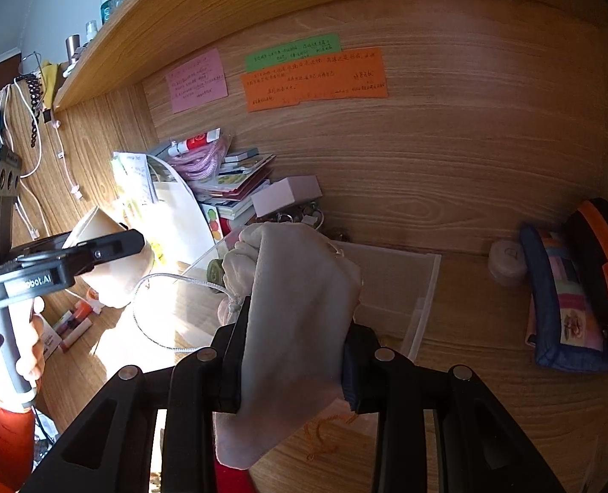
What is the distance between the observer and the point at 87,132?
304 millimetres

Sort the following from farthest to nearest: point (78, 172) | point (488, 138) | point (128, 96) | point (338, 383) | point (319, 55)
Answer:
point (128, 96)
point (78, 172)
point (319, 55)
point (488, 138)
point (338, 383)

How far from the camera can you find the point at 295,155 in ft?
1.151

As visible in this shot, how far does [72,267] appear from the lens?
10.5 centimetres

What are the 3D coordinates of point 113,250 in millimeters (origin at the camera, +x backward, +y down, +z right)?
(-142, 4, -127)

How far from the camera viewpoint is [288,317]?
8.7 cm

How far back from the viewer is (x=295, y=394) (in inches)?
3.14

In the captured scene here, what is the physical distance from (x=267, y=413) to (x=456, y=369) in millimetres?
63

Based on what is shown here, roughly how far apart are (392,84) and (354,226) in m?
0.203

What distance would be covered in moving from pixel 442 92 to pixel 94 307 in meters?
0.581

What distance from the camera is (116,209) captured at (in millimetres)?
387

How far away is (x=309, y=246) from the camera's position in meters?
0.102

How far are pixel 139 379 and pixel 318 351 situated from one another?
0.061 metres

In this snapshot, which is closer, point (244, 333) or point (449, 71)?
point (244, 333)

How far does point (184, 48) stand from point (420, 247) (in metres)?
0.433

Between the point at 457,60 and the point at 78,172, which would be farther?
the point at 78,172

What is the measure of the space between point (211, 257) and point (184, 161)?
0.153 meters

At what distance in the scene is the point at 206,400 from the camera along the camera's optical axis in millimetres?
61

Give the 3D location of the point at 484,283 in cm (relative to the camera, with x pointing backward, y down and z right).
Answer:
(-26.5, 4.6, 22.1)

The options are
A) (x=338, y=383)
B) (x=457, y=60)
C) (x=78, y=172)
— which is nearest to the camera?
(x=338, y=383)

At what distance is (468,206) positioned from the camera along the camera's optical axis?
0.914ft

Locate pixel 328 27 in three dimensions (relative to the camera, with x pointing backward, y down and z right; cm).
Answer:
(-22.1, -24.9, 3.1)

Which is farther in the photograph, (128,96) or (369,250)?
(128,96)
